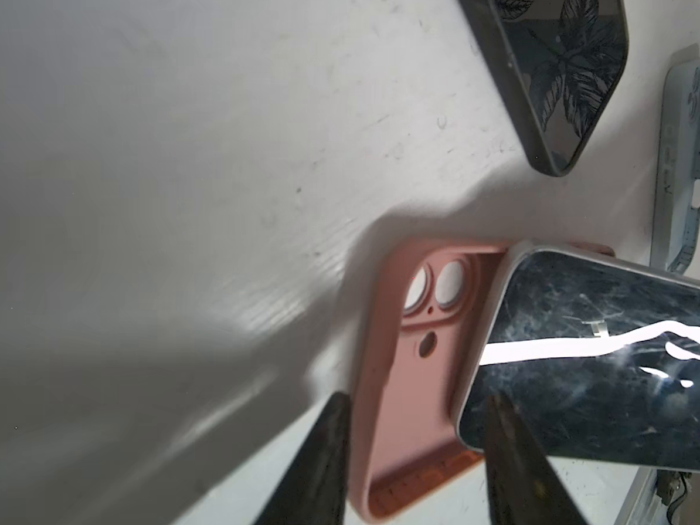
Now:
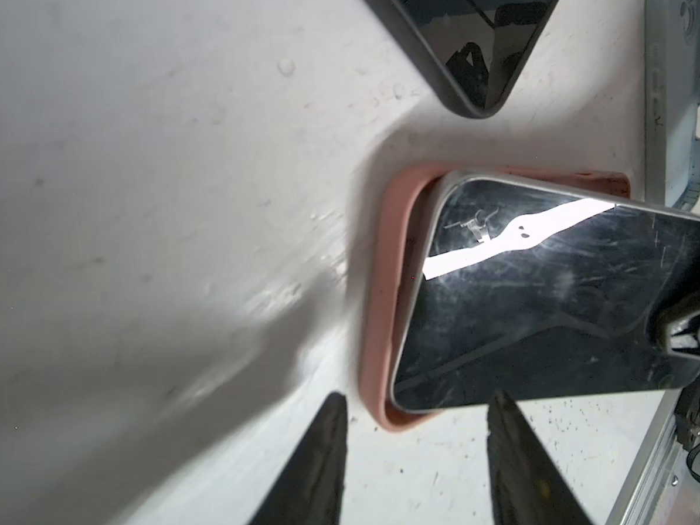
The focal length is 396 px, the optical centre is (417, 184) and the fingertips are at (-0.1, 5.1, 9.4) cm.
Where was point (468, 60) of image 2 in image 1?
[553, 127]
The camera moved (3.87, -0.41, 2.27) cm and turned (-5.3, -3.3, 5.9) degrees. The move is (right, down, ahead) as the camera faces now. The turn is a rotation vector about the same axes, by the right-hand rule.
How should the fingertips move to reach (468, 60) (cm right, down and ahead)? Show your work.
Same point in image 1: (553, 127)
Lens distortion: small
Corrected for the turn = (553, 127) rotated by (5.3, 3.3, -5.9) degrees = (573, 72)
Shift in x = 573 - 468 = 105 px
Pixels from centre = 573 - 417 = 156 px
Depth = (focal length * move right - pixels from centre * move ahead) / shift = (396 * 3.87 - 156 * 2.27) / 105 = (1532.52 - 354.12) / 105 = 1178.4 / 105 = 11.2 cm
Right of the camera ≈ 1.4 cm
Down from the camera ≈ -3.3 cm
From the fingertips = (right, down, depth) - fingertips = (1.4, -3.3, 11.2) - (-0.1, 5.1, 9.4) = (1.5, -8.4, 1.8) cm
Between the fingers? no
